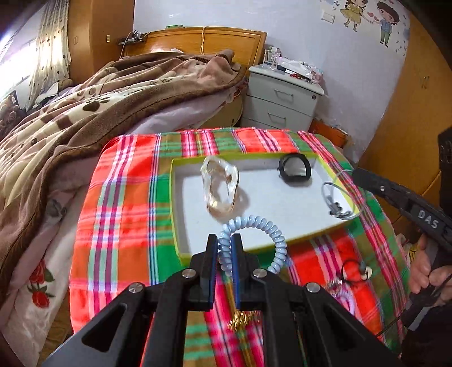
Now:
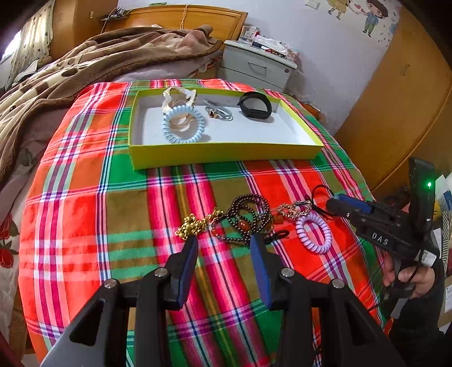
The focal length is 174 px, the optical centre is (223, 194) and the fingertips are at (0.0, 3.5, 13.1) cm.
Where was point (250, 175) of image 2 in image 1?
[292, 264]
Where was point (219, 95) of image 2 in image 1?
[257, 159]
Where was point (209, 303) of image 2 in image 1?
out of view
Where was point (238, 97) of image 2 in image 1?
[277, 159]
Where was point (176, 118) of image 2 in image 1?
[219, 204]
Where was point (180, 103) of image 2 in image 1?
[219, 179]
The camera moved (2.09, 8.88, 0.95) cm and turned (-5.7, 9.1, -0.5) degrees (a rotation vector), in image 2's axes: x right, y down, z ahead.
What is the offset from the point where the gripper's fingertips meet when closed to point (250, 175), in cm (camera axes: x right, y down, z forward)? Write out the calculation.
In image 1: (292, 264)
Lens distortion: too large to triangulate
Depth by eye ≈ 20.1 cm
Right of the camera = (x - centre x) * depth / focal length = (250 - 223) * 20.1 / 174 = 3.1 cm
Down from the camera = (y - centre y) * depth / focal length = (175 - 194) * 20.1 / 174 = -2.2 cm
Offset = (right, down, depth) - fingertips = (3.1, -2.2, 20.1) - (0.0, 3.5, 13.1) = (3.1, -5.7, 7.0) cm
Between the fingers? no
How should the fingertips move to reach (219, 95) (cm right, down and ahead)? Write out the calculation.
In image 1: (257, 159)
Lens distortion: too large to triangulate
Depth by eye ≈ 27.2 cm
Right of the camera ≈ -0.8 cm
Down from the camera ≈ -17.5 cm
Offset = (right, down, depth) - fingertips = (-0.8, -17.5, 27.2) - (0.0, 3.5, 13.1) = (-0.8, -21.0, 14.1) cm
Between the fingers? no
